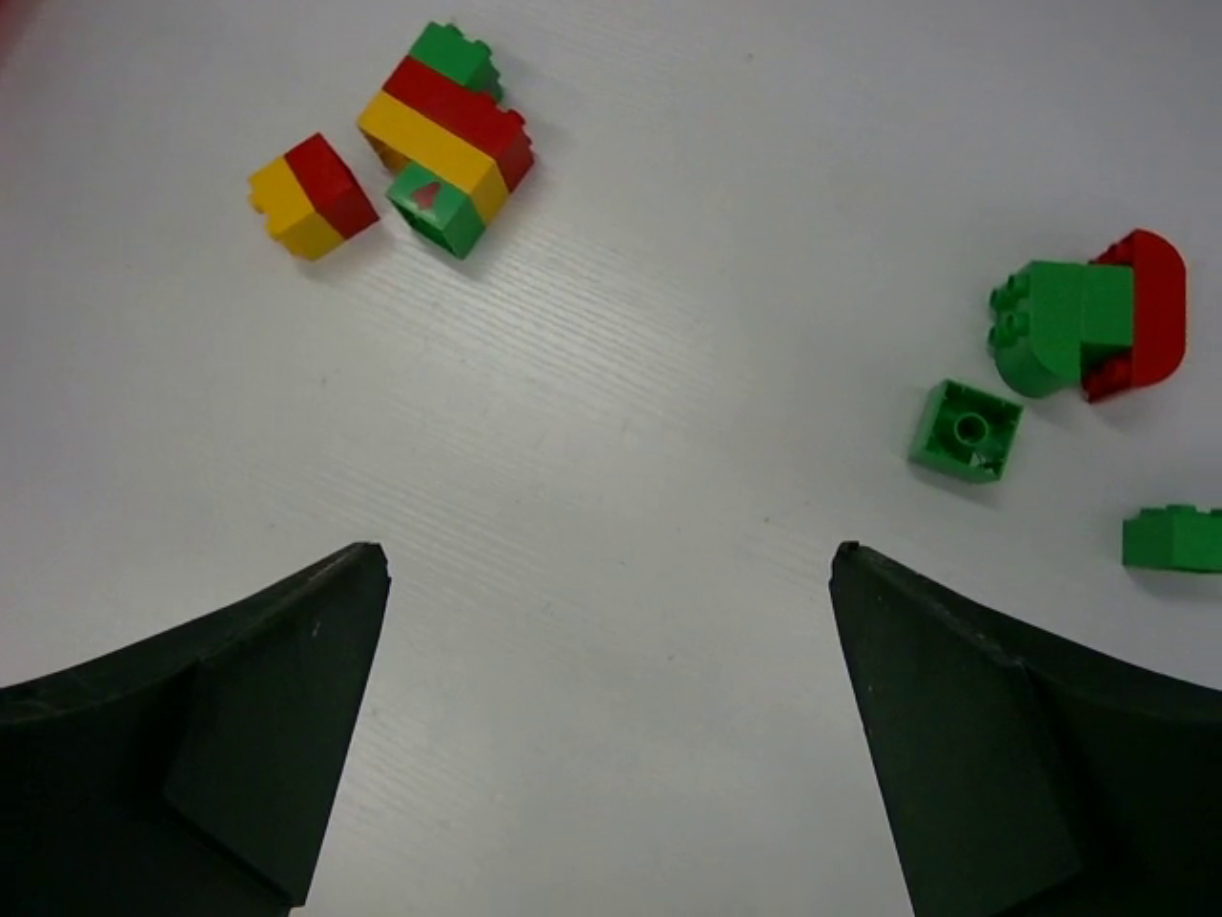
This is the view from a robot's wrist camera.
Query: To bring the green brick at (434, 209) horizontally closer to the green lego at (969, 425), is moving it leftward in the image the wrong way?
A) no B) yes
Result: B) yes
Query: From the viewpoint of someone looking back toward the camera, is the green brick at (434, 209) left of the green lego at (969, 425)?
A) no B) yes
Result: A) no
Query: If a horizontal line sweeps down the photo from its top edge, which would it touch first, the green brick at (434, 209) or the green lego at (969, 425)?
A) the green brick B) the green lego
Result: A) the green brick
